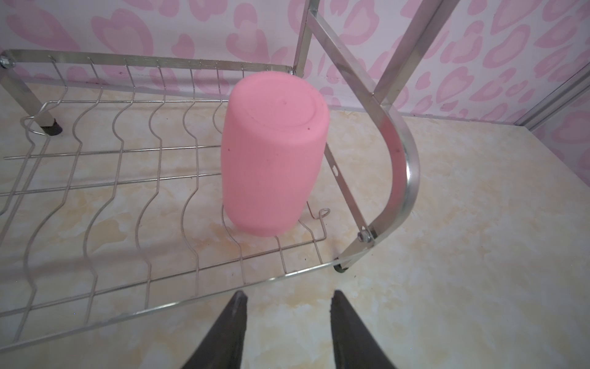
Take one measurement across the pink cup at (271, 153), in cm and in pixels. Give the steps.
Physical size: about 6.2 cm
Endpoints: (221, 144), (320, 163)
Size in pixels = sqrt((320 - 221)^2 + (163 - 144)^2) = 101 px
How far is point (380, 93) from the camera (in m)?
0.143
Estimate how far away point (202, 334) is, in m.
0.179
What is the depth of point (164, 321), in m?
0.178
